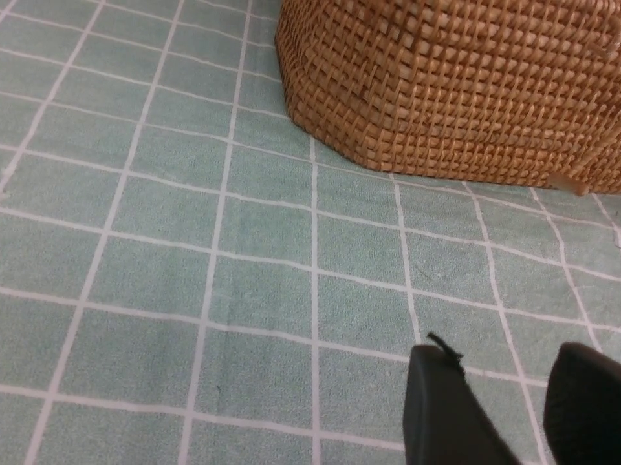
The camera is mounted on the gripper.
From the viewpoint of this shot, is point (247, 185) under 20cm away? No
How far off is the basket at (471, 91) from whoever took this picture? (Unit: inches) 12.1in
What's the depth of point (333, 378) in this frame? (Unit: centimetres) 22.9cm
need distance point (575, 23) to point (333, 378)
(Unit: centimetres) 20.5cm
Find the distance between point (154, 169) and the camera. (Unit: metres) 0.281m
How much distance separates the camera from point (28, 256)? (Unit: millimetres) 225mm
